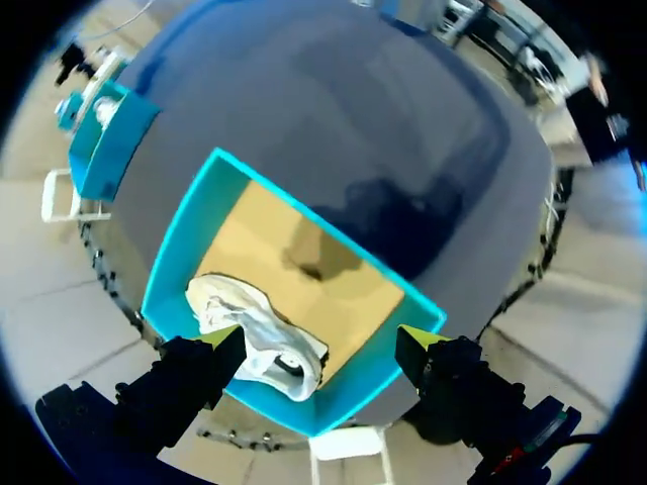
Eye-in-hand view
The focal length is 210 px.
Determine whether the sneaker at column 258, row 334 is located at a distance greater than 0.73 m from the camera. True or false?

False.

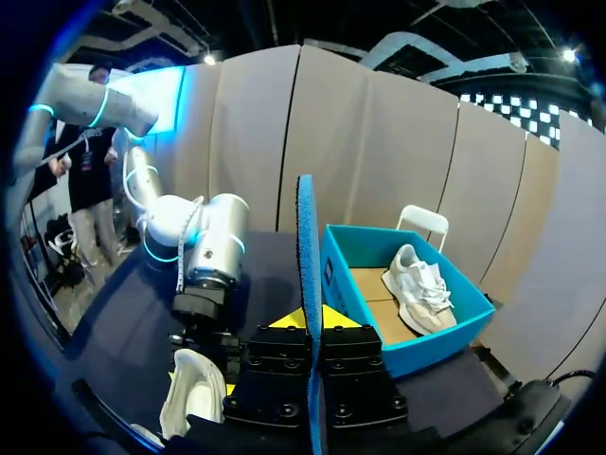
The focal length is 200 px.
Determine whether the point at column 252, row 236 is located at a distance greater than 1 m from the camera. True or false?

False.

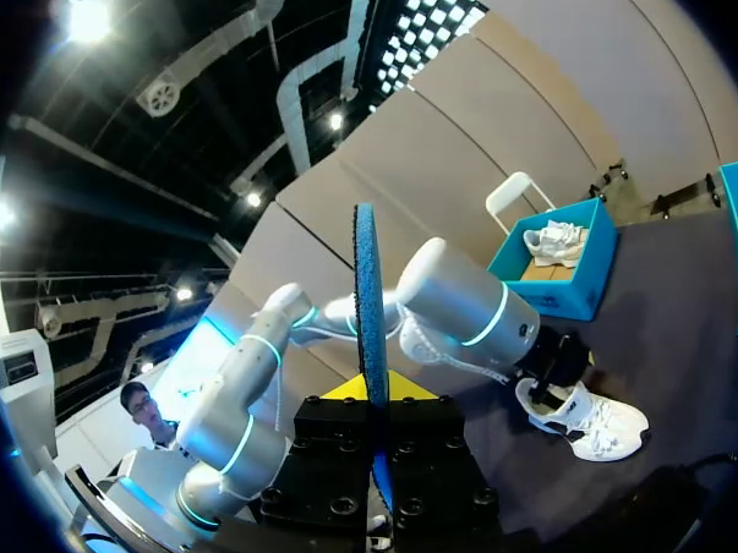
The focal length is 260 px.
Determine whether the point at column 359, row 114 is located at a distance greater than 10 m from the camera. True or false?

False.

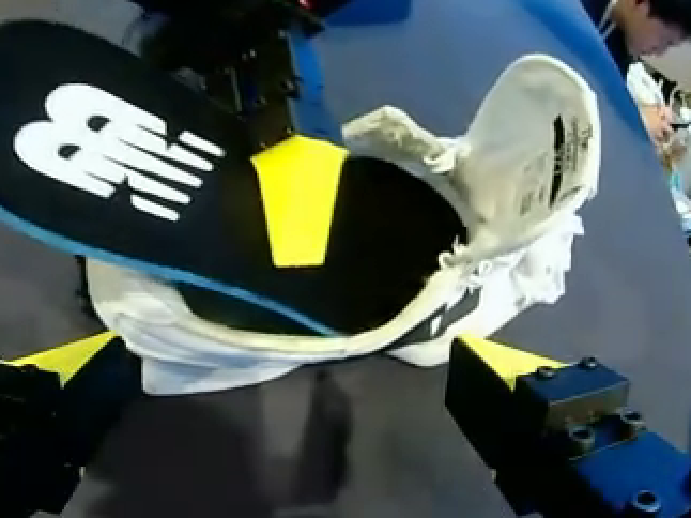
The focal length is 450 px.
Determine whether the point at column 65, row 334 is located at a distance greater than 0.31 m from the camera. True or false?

False.

